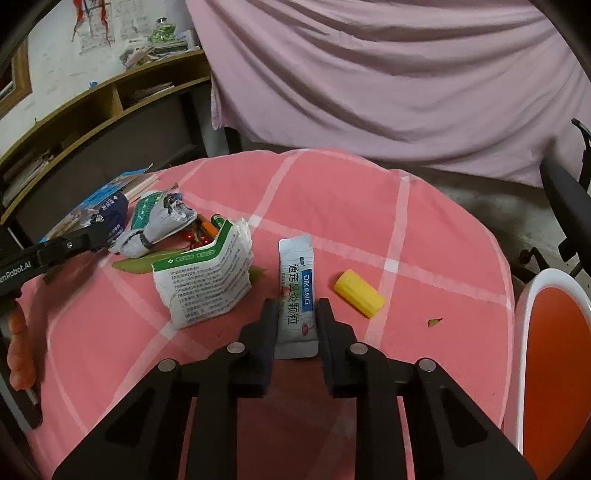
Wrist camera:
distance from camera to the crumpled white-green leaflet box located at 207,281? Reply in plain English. From the lens, the crumpled white-green leaflet box located at 207,281 is about 4.8 in away.
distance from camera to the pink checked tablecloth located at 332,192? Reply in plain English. From the lens, the pink checked tablecloth located at 332,192 is about 7.1 in away.
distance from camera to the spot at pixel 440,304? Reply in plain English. From the lens, the spot at pixel 440,304 is about 4.6 in away.
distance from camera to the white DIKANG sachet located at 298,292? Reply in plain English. From the lens, the white DIKANG sachet located at 298,292 is about 5.0 in away.
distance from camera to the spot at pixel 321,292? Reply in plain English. From the lens, the spot at pixel 321,292 is about 5.1 in away.
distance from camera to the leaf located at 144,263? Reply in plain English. From the lens, the leaf located at 144,263 is about 5.4 in away.
